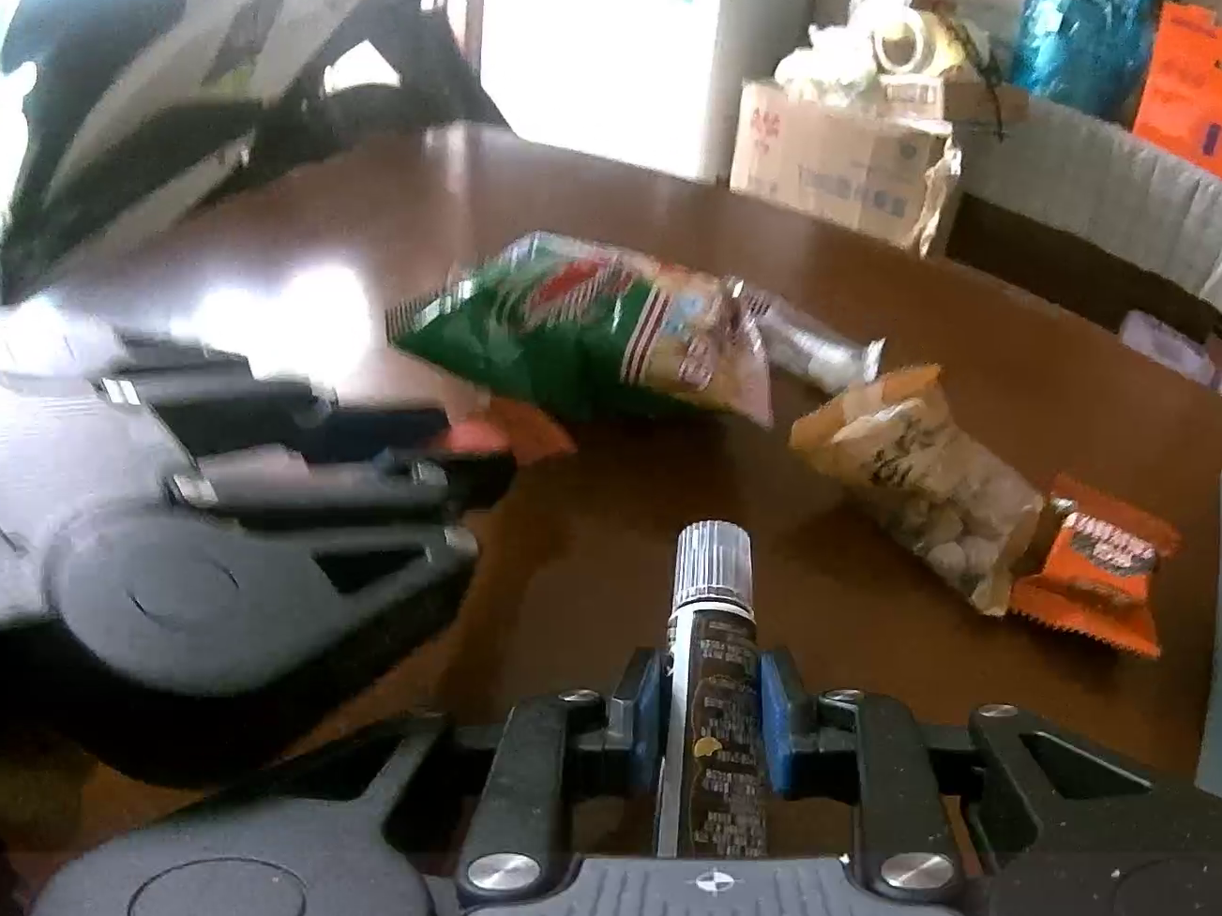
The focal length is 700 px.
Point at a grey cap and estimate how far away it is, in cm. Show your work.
Position in the image: (711, 567)
Edges: (675, 565), (750, 565)
Apparent span = 750 - 675 = 75 px
Actual span ~ 1.6 cm
Distance from the camera = focal length * actual span / apparent span = 700 * 1.6 / 75 = 14.9 cm
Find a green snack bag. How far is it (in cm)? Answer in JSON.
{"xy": [565, 326], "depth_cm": 22.8}
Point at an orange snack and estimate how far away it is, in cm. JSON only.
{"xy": [1092, 584], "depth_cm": 20.6}
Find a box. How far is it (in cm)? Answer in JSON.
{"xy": [883, 178], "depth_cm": 132.1}
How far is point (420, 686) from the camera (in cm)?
17.3
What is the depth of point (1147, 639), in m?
0.196
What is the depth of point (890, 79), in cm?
125.1
